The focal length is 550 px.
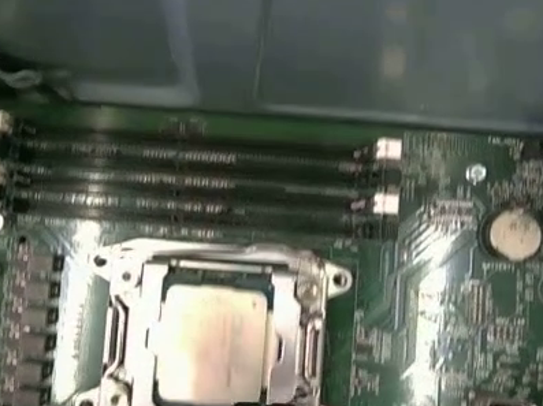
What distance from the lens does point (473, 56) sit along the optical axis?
0.158 m

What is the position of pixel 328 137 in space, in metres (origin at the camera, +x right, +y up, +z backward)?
(0.022, 0.026, -0.218)

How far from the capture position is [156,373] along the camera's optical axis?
19.9cm

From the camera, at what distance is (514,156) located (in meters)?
0.226

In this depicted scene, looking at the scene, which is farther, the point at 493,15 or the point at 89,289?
the point at 89,289

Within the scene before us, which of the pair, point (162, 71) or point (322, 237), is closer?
point (162, 71)

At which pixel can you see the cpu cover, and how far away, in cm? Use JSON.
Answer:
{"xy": [302, 343], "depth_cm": 20.4}

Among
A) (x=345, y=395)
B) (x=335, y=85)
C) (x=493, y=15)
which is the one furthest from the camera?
(x=345, y=395)

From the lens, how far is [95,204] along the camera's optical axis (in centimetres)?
20.9

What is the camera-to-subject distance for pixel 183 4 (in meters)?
0.138

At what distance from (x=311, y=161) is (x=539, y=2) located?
0.106 meters

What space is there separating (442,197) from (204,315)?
0.343 ft

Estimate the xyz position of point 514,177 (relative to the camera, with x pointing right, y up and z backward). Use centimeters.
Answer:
(9.7, 1.0, -22.5)

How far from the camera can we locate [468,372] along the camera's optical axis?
0.214 m

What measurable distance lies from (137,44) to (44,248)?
9.2cm

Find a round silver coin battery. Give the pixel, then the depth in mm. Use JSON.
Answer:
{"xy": [512, 234], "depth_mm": 216}

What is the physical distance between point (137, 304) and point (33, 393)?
0.051 m

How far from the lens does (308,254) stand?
0.211 metres

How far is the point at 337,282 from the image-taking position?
0.707 feet
